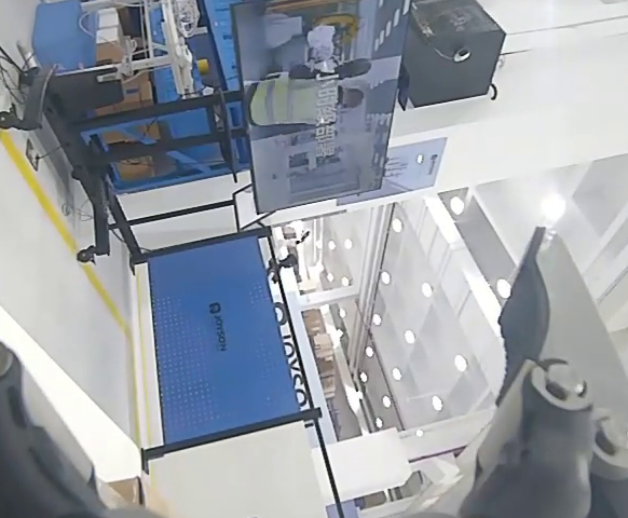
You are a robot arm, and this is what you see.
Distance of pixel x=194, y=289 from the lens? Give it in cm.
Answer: 387.6
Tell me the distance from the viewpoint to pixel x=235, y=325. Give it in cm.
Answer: 371.1
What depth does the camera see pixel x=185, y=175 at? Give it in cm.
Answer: 342.0
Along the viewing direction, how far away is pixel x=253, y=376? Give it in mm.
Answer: 3512
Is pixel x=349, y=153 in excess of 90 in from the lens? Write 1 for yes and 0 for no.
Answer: 1
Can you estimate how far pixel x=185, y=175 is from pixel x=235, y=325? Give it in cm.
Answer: 111.6
